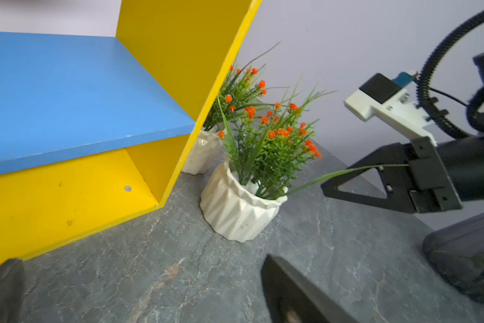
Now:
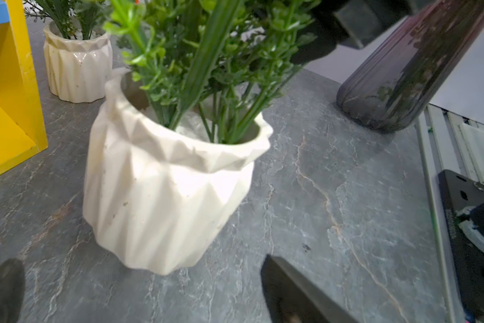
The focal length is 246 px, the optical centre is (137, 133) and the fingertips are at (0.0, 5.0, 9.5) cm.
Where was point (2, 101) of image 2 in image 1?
[138, 159]
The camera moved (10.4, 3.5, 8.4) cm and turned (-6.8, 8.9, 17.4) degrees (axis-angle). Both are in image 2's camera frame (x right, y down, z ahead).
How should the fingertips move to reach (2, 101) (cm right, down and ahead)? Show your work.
Match in image 1: (138, 159)
Lens distortion: small
Corrected for the turn = (138, 159) rotated by (6.8, -8.9, -17.4) degrees = (104, 135)
Shift in x = 104 - 2 = 102 px
Pixels from centre = 104 - 137 = -33 px
Depth = (focal length * move right - pixels from centre * move ahead) / shift = (246 * 10.4 - (-33) * 8.4) / 102 = (2558.4 - (-277.2)) / 102 = 2835.6 / 102 = 27.8 cm
Right of the camera ≈ -15.4 cm
Down from the camera ≈ -3.3 cm
Offset = (right, down, depth) - fingertips = (-15.4, -3.3, 27.8) - (0.0, 5.0, 9.5) = (-15.4, -8.3, 18.3) cm
Would closing now pinch that exact spot? no
